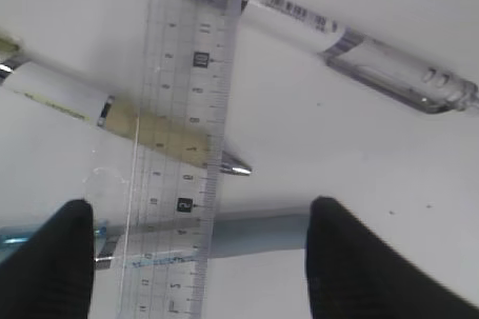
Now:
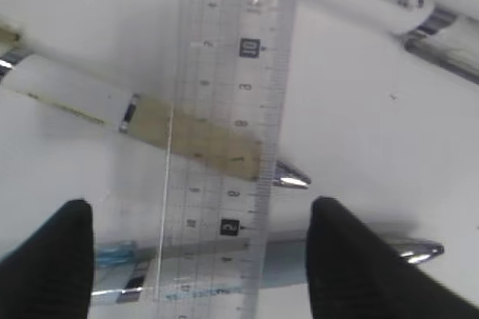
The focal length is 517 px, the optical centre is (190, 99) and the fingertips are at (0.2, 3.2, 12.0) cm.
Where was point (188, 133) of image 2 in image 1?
[152, 127]
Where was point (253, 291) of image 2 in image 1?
[203, 259]
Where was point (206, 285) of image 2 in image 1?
[165, 254]
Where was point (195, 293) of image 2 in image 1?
[155, 260]
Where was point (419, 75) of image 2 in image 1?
[338, 85]
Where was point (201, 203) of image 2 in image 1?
[161, 185]
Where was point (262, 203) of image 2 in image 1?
[211, 185]
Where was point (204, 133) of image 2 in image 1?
[165, 127]
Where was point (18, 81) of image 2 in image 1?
[16, 83]
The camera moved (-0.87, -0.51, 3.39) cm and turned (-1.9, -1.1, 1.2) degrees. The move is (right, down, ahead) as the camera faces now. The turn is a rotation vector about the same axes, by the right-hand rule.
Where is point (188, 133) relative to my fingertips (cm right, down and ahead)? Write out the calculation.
In image 1: (152, 127)
Lens distortion: small
Without the rotation = (152, 127) rotated by (1.9, 1.1, -1.2) degrees = (162, 110)
Parallax in x = 162 - 188 = -26 px
Pixels from centre = 162 - 190 = -28 px
Depth = (focal length × move right - pixels from centre × move ahead) / parallax = (517 × (-0.87) - (-28) × 3.39) / (-26) = (-449.79 - (-94.92)) / (-26) = -354.87 / (-26) = 13.6 cm
Right of the camera = (x - centre x) × depth / focal length = (188 - 190) × 13.6 / 517 = -0.1 cm
Down from the camera = (y - centre y) × depth / focal length = (133 - 99) × 13.6 / 517 = 0.9 cm
From the fingertips = (right, down, depth) - fingertips = (-0.1, 0.9, 13.6) - (0.2, 3.2, 12.0) = (-0.3, -2.3, 1.6) cm
Between the fingers? no
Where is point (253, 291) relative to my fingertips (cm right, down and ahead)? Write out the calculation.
In image 1: (203, 259)
Lens distortion: small
Without the rotation = (203, 259) rotated by (1.9, 1.1, -1.2) degrees = (216, 240)
Parallax in y = 240 - 291 = -51 px
Pixels from centre = 240 - 99 = 141 px
Depth = (focal length × move down - pixels from centre × move ahead) / parallax = (517 × (-0.51) - 141 × 3.39) / (-51) = (-263.67 - 477.99) / (-51) = -741.66 / (-51) = 14.5 cm
Right of the camera = (x - centre x) × depth / focal length = (253 - 190) × 14.5 / 517 = 1.8 cm
Down from the camera = (y - centre y) × depth / focal length = (291 - 99) × 14.5 / 517 = 5.4 cm
From the fingertips = (right, down, depth) - fingertips = (1.8, 5.4, 14.5) - (0.2, 3.2, 12.0) = (1.6, 2.2, 2.5) cm
Between the fingers? no
